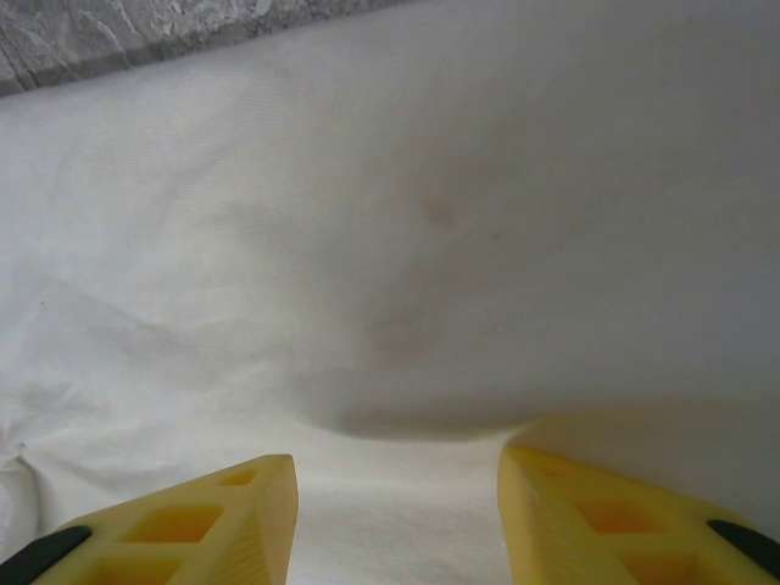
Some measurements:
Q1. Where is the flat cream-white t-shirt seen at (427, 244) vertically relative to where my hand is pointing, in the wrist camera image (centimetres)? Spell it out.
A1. Four centimetres up

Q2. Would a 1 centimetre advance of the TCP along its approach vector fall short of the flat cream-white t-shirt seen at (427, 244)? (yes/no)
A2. Yes

